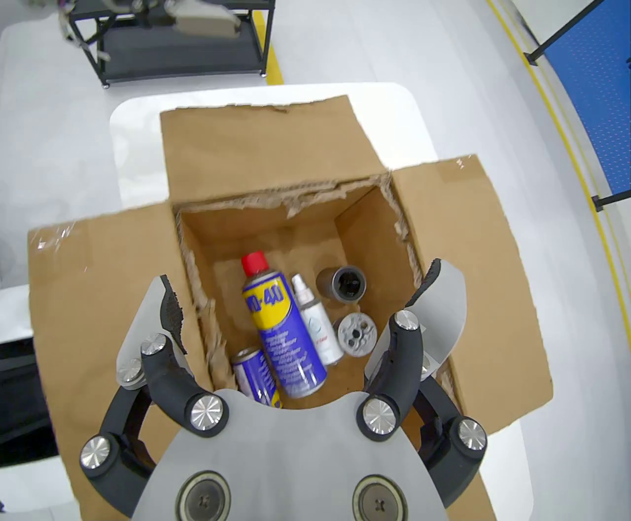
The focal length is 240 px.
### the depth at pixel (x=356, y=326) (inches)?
13.0 inches

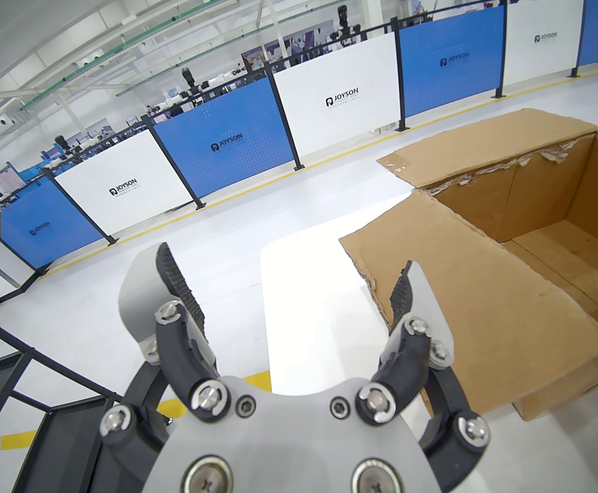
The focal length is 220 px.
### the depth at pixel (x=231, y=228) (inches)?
85.5 inches

